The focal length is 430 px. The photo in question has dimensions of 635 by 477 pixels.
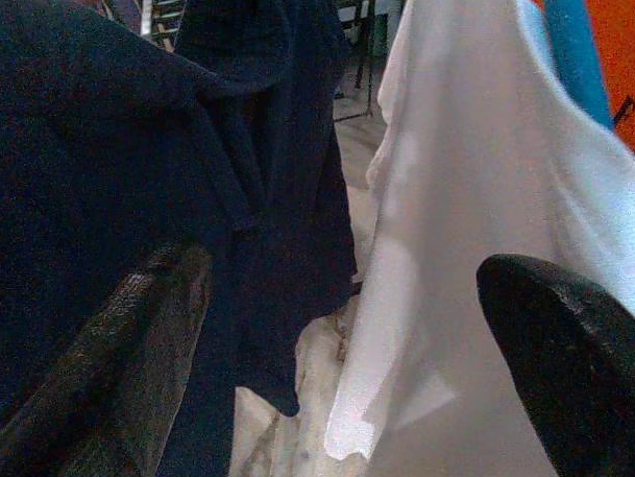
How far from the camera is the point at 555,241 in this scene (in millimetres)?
93

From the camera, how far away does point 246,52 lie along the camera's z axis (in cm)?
22.9

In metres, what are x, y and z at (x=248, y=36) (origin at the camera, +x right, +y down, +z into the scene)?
(-0.037, -0.110, 0.229)

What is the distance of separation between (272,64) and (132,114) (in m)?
0.104

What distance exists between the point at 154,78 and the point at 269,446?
2.507ft

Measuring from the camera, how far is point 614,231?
0.267 ft

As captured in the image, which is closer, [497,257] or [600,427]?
[600,427]

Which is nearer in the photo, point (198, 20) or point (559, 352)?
point (559, 352)

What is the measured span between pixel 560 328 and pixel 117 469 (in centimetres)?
7.3

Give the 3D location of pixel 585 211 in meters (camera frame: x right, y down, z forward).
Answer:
(0.054, -0.005, 0.085)

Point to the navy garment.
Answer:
(97, 147)

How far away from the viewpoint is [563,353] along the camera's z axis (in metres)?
0.070

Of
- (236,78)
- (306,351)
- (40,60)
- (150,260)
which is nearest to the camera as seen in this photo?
(150,260)

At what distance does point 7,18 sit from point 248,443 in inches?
31.46

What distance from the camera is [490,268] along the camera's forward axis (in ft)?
0.293

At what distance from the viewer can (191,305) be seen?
0.085m

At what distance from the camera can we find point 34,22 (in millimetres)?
104

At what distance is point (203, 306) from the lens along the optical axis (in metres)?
0.095
